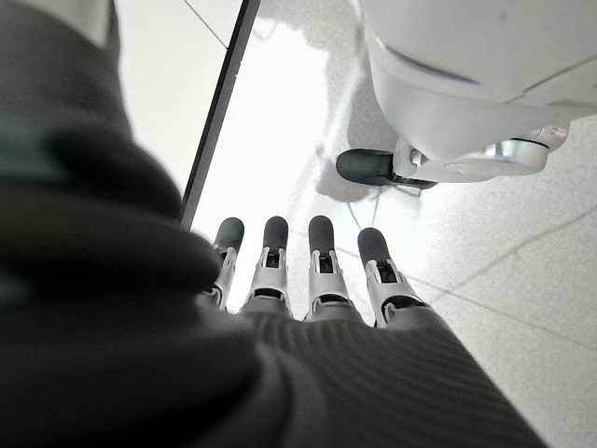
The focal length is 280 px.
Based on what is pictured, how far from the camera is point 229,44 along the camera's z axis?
484 millimetres

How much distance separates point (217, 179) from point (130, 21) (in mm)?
317

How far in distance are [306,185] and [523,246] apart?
0.36m

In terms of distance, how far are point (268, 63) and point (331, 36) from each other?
12.9 cm

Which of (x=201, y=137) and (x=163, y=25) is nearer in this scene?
(x=163, y=25)

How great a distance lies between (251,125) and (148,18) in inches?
10.29

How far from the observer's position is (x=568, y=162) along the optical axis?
1.314 ft

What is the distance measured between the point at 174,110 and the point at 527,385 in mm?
708

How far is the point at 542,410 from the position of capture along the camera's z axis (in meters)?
0.42

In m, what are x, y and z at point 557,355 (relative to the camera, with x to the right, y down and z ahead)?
(0.440, 0.200, 0.416)

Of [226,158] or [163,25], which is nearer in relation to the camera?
[163,25]

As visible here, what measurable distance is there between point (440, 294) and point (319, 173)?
0.30 metres

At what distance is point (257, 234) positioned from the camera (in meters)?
0.58

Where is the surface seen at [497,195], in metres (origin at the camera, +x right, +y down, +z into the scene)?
(0.353, -0.048, 0.434)

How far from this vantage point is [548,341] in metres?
0.42

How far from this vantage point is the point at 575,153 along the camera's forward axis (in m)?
0.40

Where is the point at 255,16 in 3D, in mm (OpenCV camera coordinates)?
(-38, -425, 560)

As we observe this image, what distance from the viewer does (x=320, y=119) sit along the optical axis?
0.53 m

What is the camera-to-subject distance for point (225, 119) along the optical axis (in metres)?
0.59

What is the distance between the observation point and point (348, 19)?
1.665 ft
